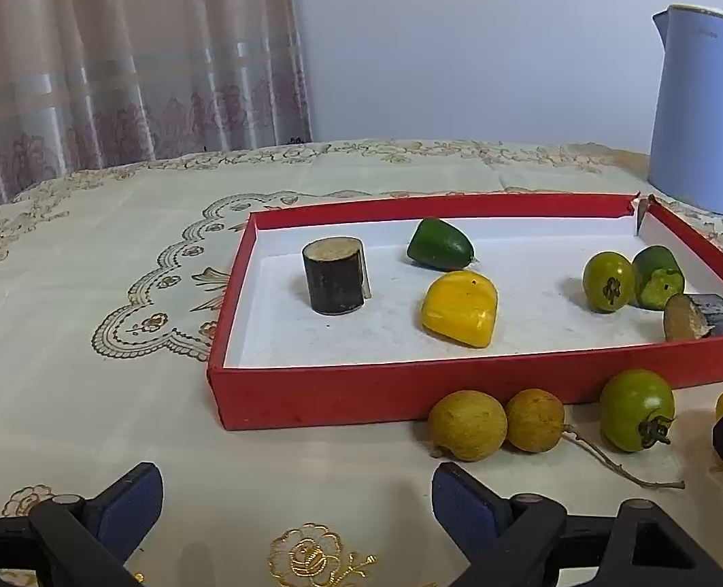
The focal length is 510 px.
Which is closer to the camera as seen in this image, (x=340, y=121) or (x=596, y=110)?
(x=596, y=110)

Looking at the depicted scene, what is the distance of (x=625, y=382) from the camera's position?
18.9cm

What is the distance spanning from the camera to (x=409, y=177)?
526mm

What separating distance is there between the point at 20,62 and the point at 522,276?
35.82 inches

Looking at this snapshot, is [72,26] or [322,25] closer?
[72,26]

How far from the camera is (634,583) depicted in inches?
2.36

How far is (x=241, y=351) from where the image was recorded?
0.26m

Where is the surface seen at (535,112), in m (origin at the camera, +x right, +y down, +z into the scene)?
(0.455, -0.471, 1.206)

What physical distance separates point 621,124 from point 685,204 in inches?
31.93

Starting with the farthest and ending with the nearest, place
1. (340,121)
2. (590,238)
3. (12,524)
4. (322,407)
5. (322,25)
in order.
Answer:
1. (340,121)
2. (322,25)
3. (590,238)
4. (322,407)
5. (12,524)

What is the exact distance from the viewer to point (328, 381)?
19.7 centimetres

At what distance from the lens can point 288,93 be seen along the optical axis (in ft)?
4.43

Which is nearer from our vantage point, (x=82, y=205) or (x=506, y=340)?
(x=506, y=340)

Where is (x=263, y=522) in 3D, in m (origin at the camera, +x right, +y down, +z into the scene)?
(-0.034, 0.081, 0.167)

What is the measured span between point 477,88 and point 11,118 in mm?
1069

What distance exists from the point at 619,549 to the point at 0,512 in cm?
22.1

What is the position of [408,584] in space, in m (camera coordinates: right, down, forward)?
(0.017, 0.092, 0.144)

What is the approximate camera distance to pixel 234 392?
19.8 centimetres

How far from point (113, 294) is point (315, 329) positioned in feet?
0.53

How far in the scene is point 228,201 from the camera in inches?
19.42

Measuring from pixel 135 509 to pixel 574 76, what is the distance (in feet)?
4.38

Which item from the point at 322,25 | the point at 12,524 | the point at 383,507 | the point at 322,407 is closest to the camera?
the point at 12,524

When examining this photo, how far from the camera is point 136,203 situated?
1.693 feet
